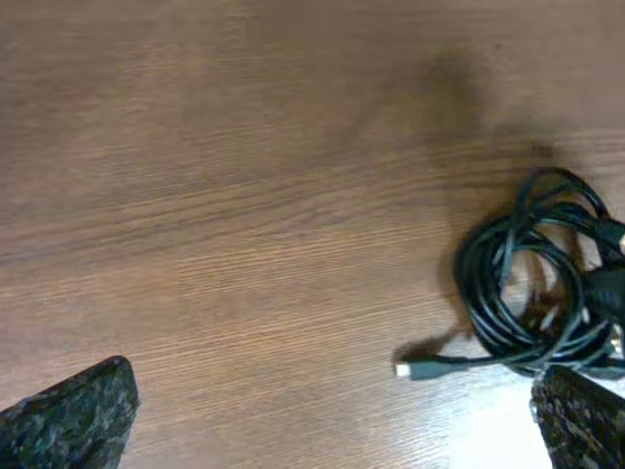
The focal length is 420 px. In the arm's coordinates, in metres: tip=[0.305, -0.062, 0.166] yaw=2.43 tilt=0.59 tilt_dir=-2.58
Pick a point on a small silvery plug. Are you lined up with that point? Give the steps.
Small silvery plug: at (413, 371)
Where the gripper would land: (290, 316)
Offset right in the picture ≈ 0.082 m
Offset up in the picture ≈ -0.037 m
Picture right, in the arm's axes = (cos(yaw), sin(yaw)) = (cos(2.43), sin(2.43)) = (-0.757, 0.653)
Picture up, in the arm's axes = (-sin(yaw), cos(yaw)) = (-0.653, -0.757)
Move = offset right × picture right + offset up × picture up = 0.082 × (-0.757, 0.653) + (-0.037) × (-0.653, -0.757) = (-0.038, 0.082) m
Goal = tip + move = (0.305, -0.062) + (-0.038, 0.082) = (0.267, 0.020) m
Distance to move = √((-0.038)² + 0.082²) = 0.090 m
Lined up (within 0.02 m)? 0.090 ≥ 0.02, so no
